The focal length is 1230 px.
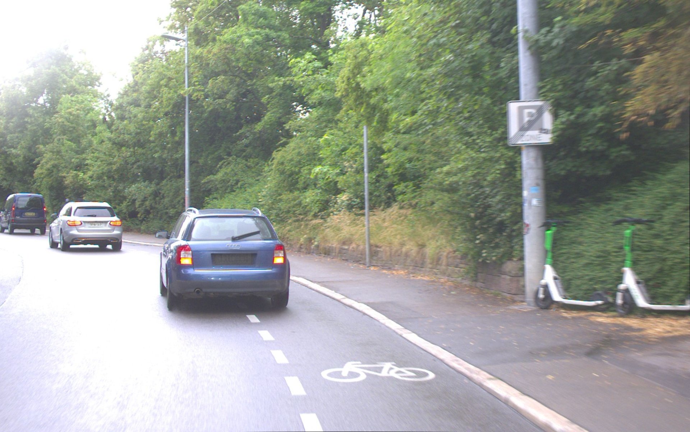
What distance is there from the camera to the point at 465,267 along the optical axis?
67.9ft

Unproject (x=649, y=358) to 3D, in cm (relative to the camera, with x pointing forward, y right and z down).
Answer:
(1090, 272, 128)

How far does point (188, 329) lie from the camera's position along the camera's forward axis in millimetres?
14980

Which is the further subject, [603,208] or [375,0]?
[375,0]

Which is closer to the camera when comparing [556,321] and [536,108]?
[556,321]

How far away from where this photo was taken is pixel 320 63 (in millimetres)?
41103

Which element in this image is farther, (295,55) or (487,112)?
(295,55)

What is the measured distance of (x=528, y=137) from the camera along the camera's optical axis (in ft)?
53.7

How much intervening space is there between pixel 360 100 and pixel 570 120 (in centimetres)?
1416

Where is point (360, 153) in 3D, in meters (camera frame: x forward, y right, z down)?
(31.30, 0.46, -1.47)

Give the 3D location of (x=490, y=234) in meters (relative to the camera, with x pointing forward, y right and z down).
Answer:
(18.64, 2.23, 0.34)

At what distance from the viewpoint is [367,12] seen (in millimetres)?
40302

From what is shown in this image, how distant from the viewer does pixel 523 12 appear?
63.5ft

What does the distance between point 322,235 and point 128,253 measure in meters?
5.27

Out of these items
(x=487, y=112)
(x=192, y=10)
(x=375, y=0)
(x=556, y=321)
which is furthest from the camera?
(x=192, y=10)

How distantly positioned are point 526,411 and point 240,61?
36573 mm

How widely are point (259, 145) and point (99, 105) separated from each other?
73.3 ft

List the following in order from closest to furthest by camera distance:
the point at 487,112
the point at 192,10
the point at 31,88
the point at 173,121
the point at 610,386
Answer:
the point at 610,386
the point at 487,112
the point at 173,121
the point at 192,10
the point at 31,88

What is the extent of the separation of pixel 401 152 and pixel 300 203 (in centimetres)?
408

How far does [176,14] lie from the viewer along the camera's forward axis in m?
55.9

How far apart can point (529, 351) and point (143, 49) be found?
47.6m

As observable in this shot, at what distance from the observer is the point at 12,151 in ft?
252

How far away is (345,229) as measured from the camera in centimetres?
3002
